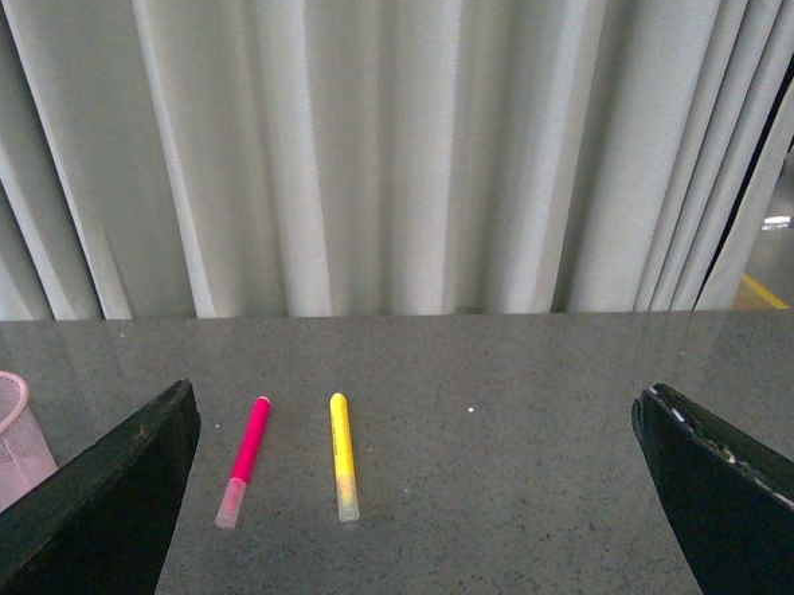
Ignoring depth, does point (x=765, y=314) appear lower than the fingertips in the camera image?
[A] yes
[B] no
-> B
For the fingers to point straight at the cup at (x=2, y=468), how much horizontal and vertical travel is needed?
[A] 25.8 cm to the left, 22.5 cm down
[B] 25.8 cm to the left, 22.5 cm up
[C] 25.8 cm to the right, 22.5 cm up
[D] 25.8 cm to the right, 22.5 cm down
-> A
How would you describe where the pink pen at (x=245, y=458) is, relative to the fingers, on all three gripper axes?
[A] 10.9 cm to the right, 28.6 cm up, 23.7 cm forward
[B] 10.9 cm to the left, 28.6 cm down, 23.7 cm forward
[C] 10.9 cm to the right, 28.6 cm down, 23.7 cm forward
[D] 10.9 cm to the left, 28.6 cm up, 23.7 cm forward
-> B
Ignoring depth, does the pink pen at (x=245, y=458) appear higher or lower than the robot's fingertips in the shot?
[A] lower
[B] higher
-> A
